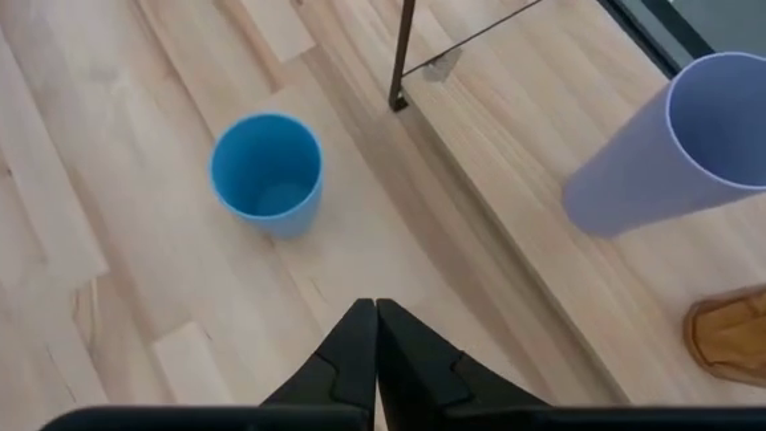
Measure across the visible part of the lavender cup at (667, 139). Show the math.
True size ≈ 6.9 cm
Edge pixels: (655, 96), (687, 212)
Size in pixels = √((687 − 655)² + (212 − 96)²) = 120 px
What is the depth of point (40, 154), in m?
0.41
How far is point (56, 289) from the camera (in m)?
0.38
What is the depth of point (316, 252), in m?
0.38
